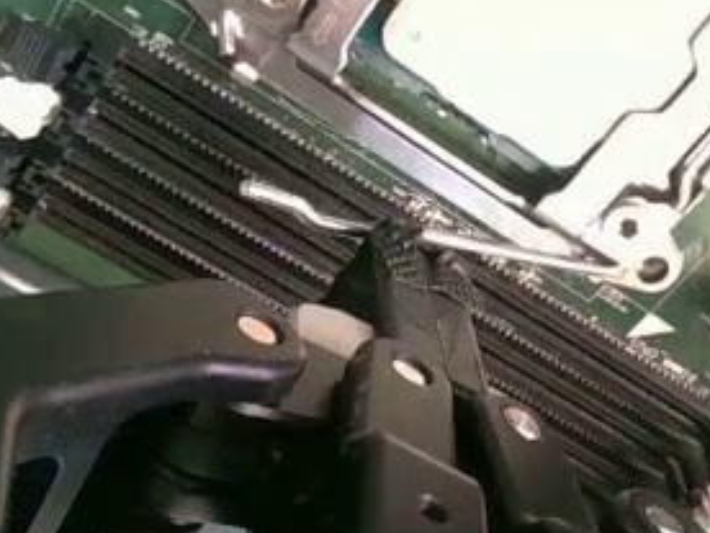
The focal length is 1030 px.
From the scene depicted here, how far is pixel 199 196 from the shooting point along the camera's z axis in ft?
0.583

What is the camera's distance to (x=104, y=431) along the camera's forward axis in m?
0.094

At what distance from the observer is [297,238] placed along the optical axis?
0.182 metres

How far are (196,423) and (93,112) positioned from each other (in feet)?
0.260

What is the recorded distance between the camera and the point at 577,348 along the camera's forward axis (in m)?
0.192

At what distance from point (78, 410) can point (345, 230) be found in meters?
0.097

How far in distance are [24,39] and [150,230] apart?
4.0cm

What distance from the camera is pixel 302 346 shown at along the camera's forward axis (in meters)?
0.114

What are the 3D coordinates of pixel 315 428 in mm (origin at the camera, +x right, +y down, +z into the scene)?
(-4, 18, 112)

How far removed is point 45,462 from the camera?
0.299 feet

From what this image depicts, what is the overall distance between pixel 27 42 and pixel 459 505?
0.102 m

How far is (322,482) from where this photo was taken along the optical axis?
0.102 m

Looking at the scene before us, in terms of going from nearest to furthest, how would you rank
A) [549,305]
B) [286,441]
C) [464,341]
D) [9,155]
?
[286,441] < [464,341] < [9,155] < [549,305]

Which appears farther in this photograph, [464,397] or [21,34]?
[21,34]

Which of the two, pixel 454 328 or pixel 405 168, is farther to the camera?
pixel 405 168

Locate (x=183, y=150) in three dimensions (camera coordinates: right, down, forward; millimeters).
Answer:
(-29, -19, 173)

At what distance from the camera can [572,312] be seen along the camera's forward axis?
19.0cm

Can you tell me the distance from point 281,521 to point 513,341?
3.63 inches

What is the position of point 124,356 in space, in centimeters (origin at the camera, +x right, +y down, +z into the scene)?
(-2.1, 0.8, 9.4)

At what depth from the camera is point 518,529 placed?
0.336 feet

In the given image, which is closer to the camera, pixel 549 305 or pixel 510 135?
pixel 510 135

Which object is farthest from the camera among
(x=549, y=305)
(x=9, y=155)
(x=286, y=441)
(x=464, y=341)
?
(x=549, y=305)

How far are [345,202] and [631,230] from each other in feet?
0.160
